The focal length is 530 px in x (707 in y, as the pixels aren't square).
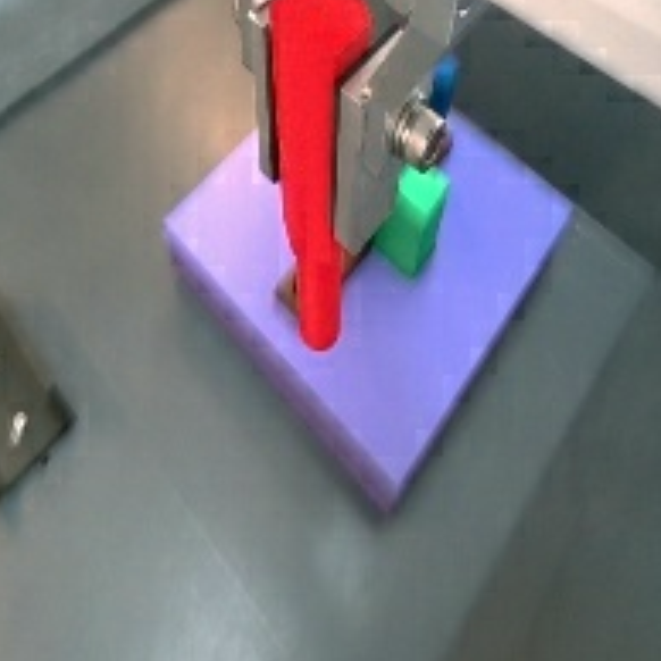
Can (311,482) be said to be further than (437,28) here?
Yes

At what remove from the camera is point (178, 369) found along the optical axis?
1.372 ft

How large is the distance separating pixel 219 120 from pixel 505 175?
0.905 feet

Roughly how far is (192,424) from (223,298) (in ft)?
0.252

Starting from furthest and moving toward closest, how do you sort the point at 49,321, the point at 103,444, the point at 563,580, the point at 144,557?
the point at 49,321 > the point at 103,444 > the point at 144,557 > the point at 563,580

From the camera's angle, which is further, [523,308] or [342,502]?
[523,308]

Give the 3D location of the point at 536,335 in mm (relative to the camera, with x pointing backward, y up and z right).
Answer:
(-449, -3, 169)

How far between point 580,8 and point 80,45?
1.979 ft

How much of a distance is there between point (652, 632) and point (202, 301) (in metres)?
0.338

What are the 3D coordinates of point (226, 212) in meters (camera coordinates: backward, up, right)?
(-0.412, 0.070, -0.082)

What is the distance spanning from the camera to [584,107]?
454 mm

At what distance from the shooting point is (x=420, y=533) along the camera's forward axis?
1.255 ft

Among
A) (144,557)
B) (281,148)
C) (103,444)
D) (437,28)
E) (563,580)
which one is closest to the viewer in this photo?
(437,28)

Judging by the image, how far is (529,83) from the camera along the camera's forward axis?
1.562ft

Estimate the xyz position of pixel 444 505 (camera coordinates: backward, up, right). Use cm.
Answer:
(-39.1, -9.4, 8.1)

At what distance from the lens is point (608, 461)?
14.85 inches

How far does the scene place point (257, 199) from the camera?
41.9 cm

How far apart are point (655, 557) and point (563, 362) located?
5.80 inches

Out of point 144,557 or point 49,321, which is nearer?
point 144,557

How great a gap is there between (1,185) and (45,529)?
26.2 cm

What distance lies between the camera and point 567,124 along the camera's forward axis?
471 millimetres

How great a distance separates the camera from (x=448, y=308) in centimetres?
38.9

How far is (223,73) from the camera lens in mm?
549
